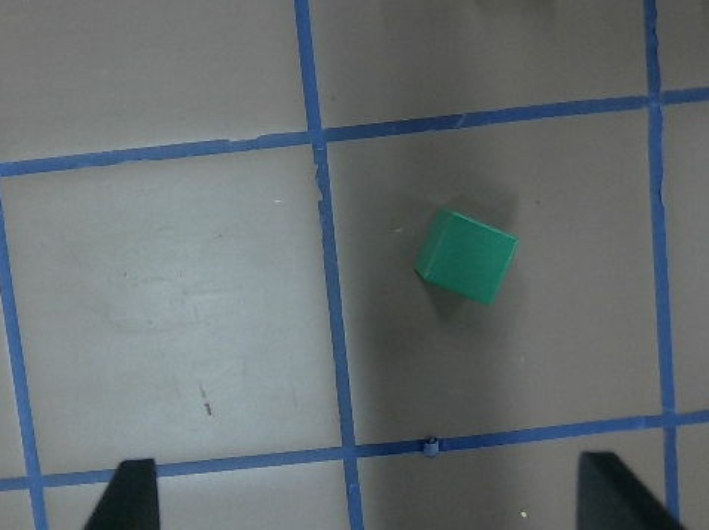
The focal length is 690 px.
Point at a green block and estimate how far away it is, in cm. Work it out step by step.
Pixel: (464, 257)
Edges: (451, 290), (479, 223)
Size in pixels = √((479 − 451)² + (290 − 223)²) = 73 px
True size ≈ 4.8 cm
Depth = focal length × true size ÷ size in pixels = 690 × 4.8 ÷ 73 = 45.4 cm
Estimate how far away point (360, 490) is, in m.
0.522
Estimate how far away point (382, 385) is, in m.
0.512
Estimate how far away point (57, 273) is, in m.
0.505
